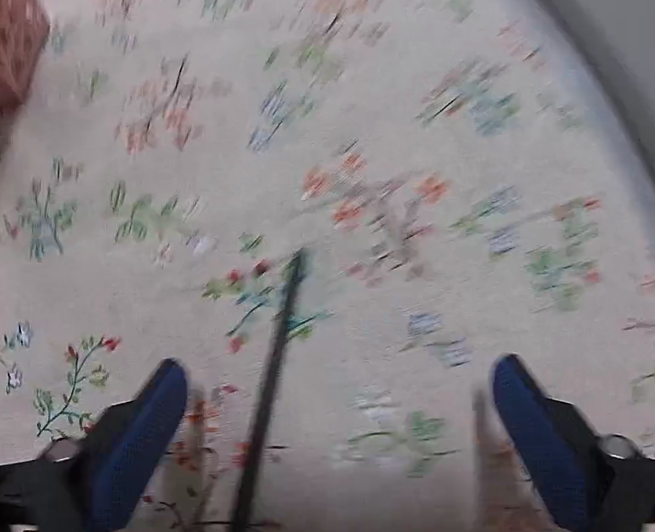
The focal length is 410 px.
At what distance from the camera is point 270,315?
0.455 ft

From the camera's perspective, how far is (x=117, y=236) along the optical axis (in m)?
0.145

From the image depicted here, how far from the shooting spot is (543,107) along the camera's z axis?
0.566 feet

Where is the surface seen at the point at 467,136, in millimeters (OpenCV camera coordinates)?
(60, -55, 164)

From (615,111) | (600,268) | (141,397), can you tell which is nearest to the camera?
(141,397)

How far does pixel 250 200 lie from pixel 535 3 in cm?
86.5

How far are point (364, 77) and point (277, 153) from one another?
0.056 metres

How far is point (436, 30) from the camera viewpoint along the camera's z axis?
185 millimetres

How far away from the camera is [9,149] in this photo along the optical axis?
0.159 m

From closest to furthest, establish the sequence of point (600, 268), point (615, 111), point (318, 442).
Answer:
1. point (318, 442)
2. point (600, 268)
3. point (615, 111)

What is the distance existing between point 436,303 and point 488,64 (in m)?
0.128

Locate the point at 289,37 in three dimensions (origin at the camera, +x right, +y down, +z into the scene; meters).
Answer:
(-0.019, -0.111, 0.180)

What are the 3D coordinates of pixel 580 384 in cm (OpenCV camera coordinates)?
(9.6, 4.6, 13.3)

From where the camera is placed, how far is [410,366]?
5.31 inches

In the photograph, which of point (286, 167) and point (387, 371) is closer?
point (387, 371)

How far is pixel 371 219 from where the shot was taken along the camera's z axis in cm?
15.1

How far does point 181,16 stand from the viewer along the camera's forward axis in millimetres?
185

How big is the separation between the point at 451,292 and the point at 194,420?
9.9 centimetres

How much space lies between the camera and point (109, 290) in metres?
0.139

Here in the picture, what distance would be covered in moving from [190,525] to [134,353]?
0.063m

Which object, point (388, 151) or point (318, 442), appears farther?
point (388, 151)

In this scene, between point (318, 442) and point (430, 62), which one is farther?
point (430, 62)

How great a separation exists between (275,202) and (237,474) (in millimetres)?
97
